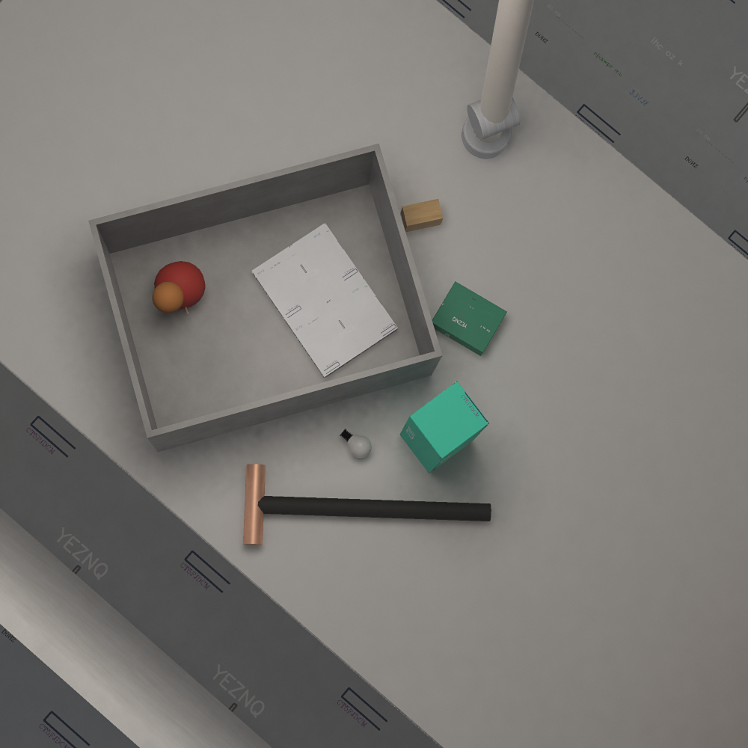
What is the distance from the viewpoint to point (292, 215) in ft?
7.645

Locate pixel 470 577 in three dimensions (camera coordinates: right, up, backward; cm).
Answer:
(13.5, -28.3, -226.5)

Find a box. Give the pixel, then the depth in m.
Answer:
(468, 319), 2.293 m

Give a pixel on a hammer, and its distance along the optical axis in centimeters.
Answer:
[342,507], 224.6 centimeters

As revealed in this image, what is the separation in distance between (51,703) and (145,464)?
3.153ft

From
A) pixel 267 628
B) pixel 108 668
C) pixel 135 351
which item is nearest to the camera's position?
pixel 108 668

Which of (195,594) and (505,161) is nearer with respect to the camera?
(505,161)

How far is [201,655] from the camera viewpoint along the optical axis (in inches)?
120.87

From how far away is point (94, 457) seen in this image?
311.8 cm

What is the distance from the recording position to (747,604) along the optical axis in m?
2.279

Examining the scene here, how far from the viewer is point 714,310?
234.3 centimetres

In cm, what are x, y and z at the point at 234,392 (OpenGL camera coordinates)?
(-19.6, -2.6, -228.6)

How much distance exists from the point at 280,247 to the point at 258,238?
0.035 meters

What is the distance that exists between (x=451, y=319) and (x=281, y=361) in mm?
247

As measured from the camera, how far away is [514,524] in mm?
2280

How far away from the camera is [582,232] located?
2351mm

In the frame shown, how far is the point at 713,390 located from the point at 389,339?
470mm

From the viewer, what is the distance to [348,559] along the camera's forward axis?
2261 millimetres

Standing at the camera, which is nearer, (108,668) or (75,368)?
(108,668)
